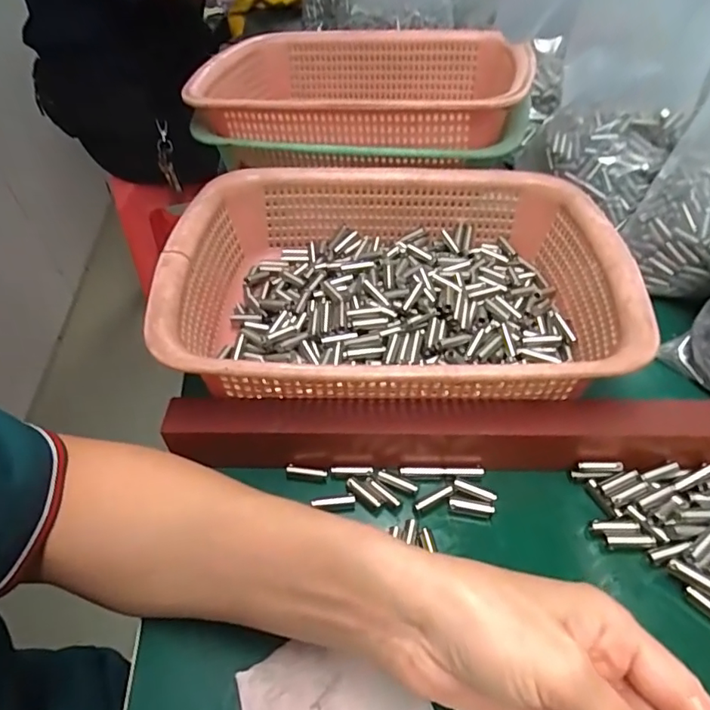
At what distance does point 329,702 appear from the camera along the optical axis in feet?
0.78

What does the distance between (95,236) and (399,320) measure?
4.050 feet

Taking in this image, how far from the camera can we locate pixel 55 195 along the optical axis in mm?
1246

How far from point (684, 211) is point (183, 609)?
1.338 ft

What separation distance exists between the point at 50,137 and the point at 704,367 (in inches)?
47.56

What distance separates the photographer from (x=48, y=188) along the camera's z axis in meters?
1.23

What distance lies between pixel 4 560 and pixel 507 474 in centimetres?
25.8

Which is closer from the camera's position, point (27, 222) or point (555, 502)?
point (555, 502)

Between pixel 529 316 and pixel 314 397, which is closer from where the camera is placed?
pixel 314 397

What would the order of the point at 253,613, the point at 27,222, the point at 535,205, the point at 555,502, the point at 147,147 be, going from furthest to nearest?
the point at 27,222 → the point at 147,147 → the point at 535,205 → the point at 555,502 → the point at 253,613

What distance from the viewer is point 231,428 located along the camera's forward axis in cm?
30.0

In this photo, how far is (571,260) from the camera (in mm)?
390

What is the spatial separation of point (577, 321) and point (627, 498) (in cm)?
12.9

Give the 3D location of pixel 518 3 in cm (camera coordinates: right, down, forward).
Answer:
(17.1, -36.7, 55.5)

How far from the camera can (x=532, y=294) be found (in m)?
0.40

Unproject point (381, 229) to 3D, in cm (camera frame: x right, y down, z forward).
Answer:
(2.3, -10.6, 44.9)

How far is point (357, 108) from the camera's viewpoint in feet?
1.35

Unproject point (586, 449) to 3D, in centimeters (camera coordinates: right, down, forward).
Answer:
(13.5, 5.5, 31.1)

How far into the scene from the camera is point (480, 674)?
182 mm

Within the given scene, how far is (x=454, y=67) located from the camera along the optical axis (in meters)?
0.56

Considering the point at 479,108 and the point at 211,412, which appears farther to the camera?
the point at 479,108

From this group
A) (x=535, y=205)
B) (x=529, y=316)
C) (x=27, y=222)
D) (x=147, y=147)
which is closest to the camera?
(x=529, y=316)

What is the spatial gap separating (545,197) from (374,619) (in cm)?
33.6
